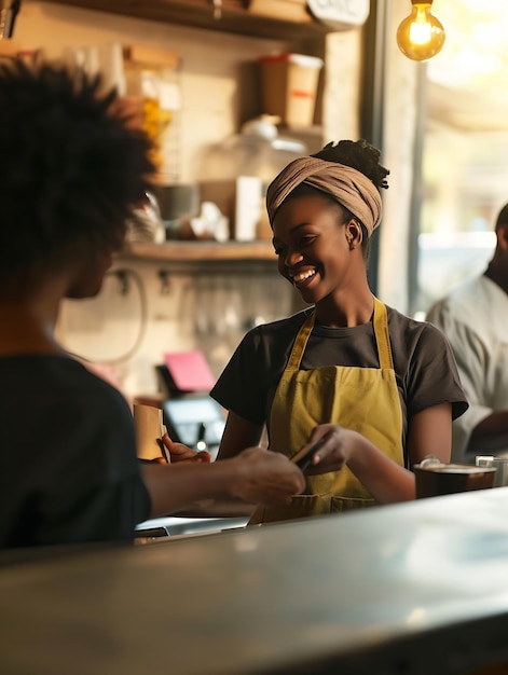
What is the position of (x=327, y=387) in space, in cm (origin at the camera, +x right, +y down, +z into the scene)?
(12, 8, 174)

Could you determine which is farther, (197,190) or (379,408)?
(197,190)

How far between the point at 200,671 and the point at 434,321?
2198 mm

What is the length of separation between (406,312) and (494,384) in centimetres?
145

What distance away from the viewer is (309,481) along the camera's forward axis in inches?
67.0

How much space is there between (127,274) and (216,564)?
290 centimetres

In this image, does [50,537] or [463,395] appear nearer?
[50,537]

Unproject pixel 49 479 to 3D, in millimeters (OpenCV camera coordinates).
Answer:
(-187, 130, 952)

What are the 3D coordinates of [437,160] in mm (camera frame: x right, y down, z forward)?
(759, -734, 4309)

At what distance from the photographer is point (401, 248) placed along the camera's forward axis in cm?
417

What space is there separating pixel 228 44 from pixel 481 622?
3.43m

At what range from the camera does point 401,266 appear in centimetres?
417

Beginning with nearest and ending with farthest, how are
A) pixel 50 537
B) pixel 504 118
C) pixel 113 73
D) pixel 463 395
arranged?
pixel 50 537 → pixel 463 395 → pixel 113 73 → pixel 504 118

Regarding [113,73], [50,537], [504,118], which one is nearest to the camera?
[50,537]

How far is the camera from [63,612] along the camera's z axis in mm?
757

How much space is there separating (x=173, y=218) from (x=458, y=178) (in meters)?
1.40

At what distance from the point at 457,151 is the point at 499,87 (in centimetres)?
30

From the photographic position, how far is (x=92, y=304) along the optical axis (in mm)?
3652

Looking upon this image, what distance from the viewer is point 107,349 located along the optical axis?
3.71 m

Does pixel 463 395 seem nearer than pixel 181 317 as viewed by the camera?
Yes

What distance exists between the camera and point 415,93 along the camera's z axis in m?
4.20

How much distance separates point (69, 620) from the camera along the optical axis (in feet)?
2.44

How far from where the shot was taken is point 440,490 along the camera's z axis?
1343mm
